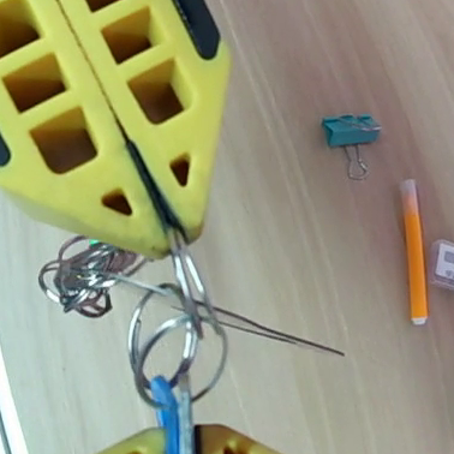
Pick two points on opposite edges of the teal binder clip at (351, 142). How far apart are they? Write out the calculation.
Physical size ≈ 6.1 cm
Opposite edges: (350, 115), (354, 180)
Size in pixels = √((354 − 350)² + (180 − 115)²) = 65 px
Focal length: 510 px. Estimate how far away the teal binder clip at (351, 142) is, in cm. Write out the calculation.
Distance = focal length × physical size ÷ size in pixels = 510 × 6.1 ÷ 65 = 47.9 cm
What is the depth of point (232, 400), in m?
0.391
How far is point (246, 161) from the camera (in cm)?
44.7
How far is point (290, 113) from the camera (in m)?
0.462
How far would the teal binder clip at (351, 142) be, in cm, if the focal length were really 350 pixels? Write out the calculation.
Distance = focal length × physical size ÷ size in pixels = 350 × 6.1 ÷ 65 = 32.8 cm
